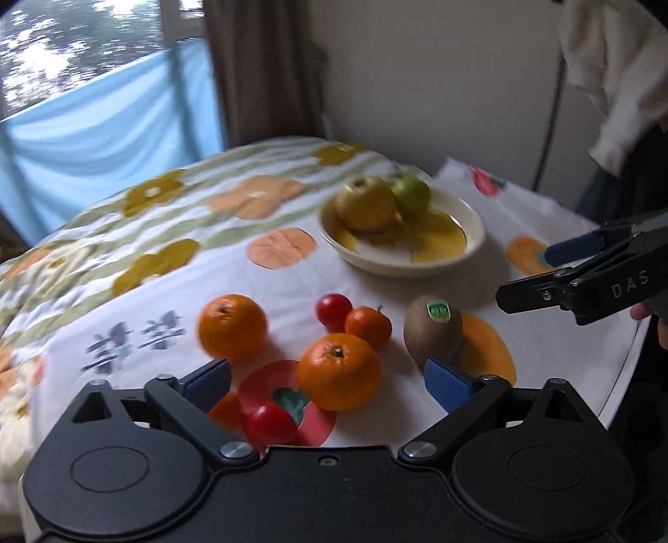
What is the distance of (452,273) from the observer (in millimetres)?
323

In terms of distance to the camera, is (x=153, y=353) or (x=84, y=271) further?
(x=84, y=271)

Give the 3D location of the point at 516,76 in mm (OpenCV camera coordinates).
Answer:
(532, -605, 606)

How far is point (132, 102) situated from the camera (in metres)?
1.059

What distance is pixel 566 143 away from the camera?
1.853 feet

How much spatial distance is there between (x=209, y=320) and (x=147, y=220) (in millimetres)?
839

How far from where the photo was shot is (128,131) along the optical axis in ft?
3.693

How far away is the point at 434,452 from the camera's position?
0.060m

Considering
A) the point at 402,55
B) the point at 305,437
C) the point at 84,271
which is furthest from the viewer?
the point at 402,55

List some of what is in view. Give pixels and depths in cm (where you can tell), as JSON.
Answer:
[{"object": "yellow-brown pear", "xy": [368, 205], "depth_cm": 34.6}, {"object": "green fruit", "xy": [413, 194], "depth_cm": 37.1}, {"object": "white garment", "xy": [614, 84]}, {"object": "flowered quilt", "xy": [166, 200], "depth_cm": 94.7}, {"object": "cream bowl", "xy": [467, 247]}, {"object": "fruit-print cloth", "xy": [542, 334], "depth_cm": 25.1}]

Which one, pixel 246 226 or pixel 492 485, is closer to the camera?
pixel 492 485

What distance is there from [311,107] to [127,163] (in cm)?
97.6

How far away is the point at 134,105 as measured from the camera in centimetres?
107.3

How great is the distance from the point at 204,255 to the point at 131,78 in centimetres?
115.2

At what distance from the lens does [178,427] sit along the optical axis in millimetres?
70

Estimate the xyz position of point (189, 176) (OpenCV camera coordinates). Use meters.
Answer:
(-0.532, -0.431, 1.046)

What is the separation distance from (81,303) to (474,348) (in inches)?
33.82

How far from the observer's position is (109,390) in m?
0.080
